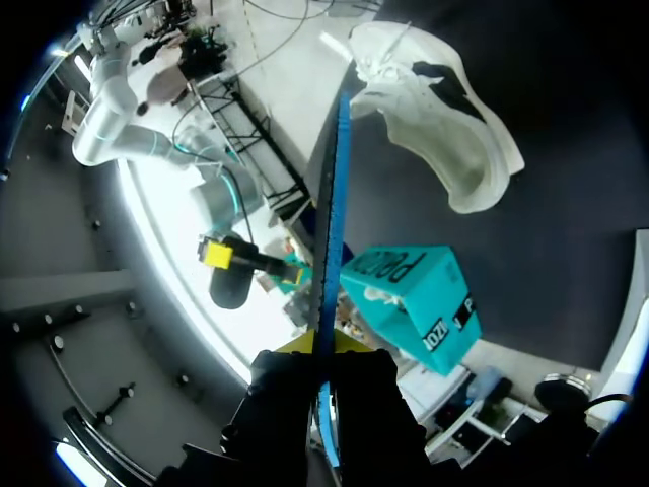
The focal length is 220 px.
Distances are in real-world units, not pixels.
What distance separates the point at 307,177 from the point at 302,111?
1.57m

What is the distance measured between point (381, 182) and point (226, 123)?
3.71 m

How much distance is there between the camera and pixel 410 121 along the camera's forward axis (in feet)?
0.52

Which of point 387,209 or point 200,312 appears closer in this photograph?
point 387,209

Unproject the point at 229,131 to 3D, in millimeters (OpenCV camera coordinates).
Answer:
(-1617, -1988, 2973)

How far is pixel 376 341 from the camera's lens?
281.2 cm

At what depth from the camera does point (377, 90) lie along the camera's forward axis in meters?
0.15

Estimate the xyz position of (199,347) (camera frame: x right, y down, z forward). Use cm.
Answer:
(-185.6, 145.1, 251.9)

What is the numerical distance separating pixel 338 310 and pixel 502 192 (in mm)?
2749

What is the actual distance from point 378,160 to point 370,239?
33.2 cm

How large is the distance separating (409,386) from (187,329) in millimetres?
3366

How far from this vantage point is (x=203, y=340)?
8.362 feet

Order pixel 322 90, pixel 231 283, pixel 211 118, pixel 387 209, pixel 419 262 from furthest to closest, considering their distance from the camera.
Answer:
pixel 211 118, pixel 322 90, pixel 387 209, pixel 419 262, pixel 231 283

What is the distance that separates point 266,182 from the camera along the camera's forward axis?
3085 mm

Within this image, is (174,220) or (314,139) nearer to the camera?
(314,139)

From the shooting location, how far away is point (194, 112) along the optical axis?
8.614ft

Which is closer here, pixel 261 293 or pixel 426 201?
pixel 426 201

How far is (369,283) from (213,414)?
3234mm

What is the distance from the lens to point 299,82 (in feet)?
5.16

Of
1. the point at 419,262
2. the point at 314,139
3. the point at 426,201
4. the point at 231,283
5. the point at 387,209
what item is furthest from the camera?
the point at 314,139

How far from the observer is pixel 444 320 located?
377 mm

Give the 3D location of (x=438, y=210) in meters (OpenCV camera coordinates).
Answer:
(0.214, -0.073, 0.361)

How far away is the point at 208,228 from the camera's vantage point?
15.13 inches
